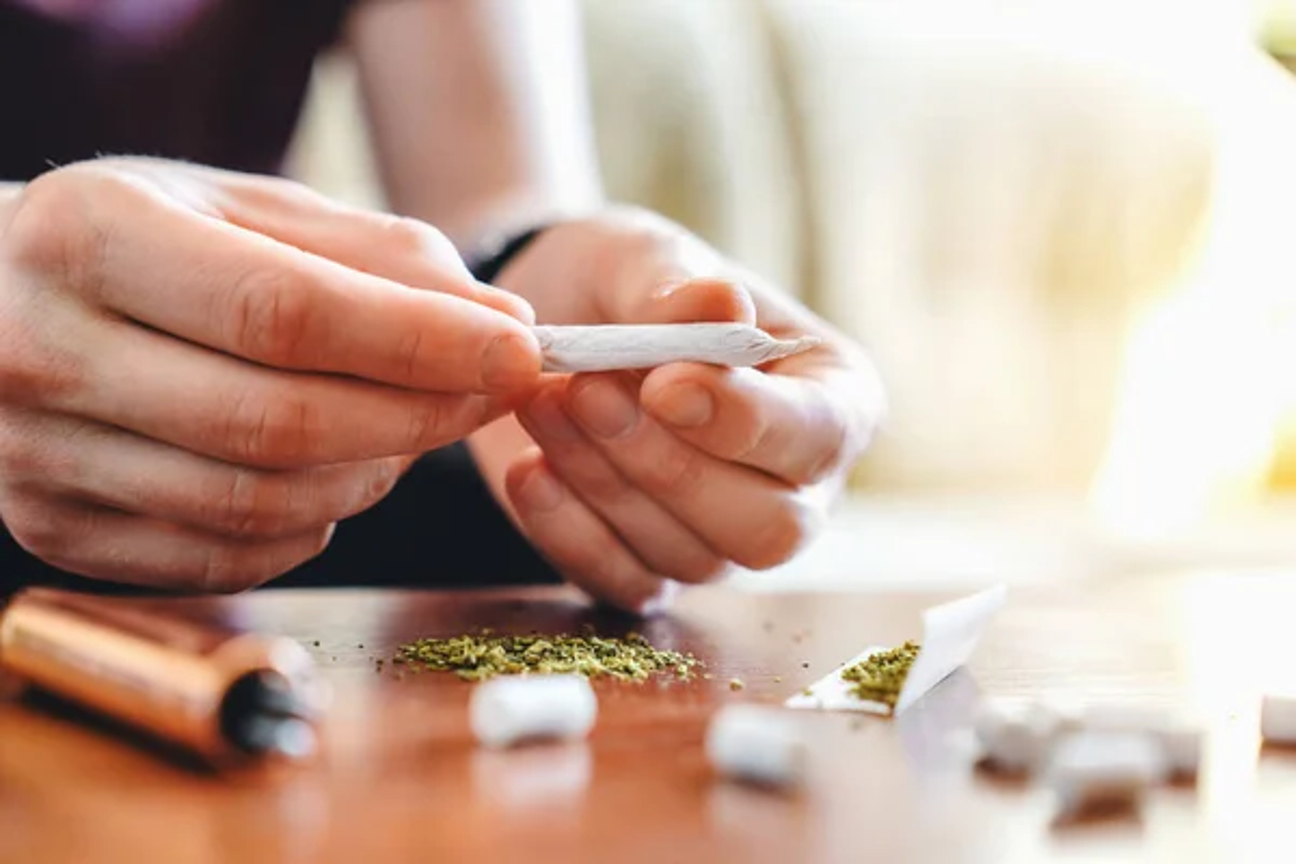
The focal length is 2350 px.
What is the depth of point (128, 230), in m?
0.53
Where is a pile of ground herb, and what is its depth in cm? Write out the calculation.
Location: (547, 655)
Endpoints: (398, 653), (700, 662)
Apparent size = √((700 − 398)² + (662 − 653)²) = 302 px
True size ≈ 7.2 cm
Distance from the camera = focal length × true size ÷ apparent size = 2350 × 7.2 ÷ 302 = 56.0 cm
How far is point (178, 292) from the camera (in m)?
0.53
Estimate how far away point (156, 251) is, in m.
0.52
